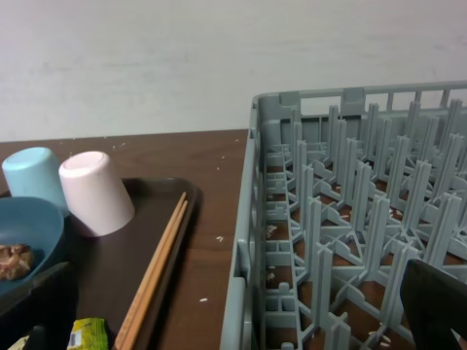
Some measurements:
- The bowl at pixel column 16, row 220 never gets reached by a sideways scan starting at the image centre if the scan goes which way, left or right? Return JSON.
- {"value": "right"}
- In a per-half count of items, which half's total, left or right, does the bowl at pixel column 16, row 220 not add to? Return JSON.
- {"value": "right"}
